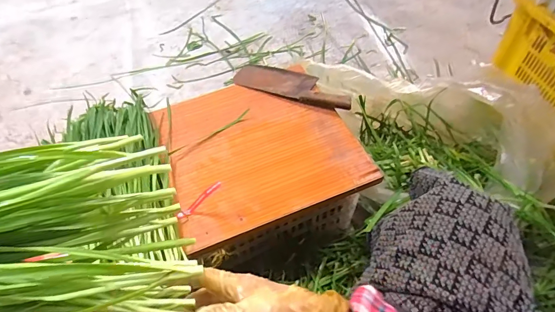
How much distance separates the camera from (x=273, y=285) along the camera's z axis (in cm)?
33.7

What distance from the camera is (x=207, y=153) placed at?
74.2 centimetres

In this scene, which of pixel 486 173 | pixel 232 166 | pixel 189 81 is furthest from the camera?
pixel 189 81

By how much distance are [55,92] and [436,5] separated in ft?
5.24

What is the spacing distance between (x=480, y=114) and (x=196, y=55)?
1.04 m

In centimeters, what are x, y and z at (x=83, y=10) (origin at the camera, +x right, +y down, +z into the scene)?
(-91.2, -68.2, 170.3)

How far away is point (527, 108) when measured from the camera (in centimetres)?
87.5

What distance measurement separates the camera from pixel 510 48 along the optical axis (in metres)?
1.09

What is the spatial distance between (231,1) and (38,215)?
1636 millimetres

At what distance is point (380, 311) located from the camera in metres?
0.31

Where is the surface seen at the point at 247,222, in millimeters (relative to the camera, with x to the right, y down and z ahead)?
(-53, 117, 640)

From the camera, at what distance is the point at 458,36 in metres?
1.57

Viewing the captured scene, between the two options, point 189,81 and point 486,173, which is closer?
point 486,173

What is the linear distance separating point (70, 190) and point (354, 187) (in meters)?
0.50

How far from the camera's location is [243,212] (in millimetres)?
653

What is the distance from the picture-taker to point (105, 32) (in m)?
1.58

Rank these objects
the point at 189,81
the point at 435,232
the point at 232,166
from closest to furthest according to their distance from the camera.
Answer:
1. the point at 435,232
2. the point at 232,166
3. the point at 189,81

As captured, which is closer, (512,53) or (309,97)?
(309,97)

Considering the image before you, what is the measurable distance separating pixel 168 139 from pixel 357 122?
1.729ft

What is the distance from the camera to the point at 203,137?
30.33 inches

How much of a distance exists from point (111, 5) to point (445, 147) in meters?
1.59

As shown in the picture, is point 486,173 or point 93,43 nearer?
point 486,173

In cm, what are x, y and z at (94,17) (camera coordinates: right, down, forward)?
(-83.9, -63.2, 166.2)
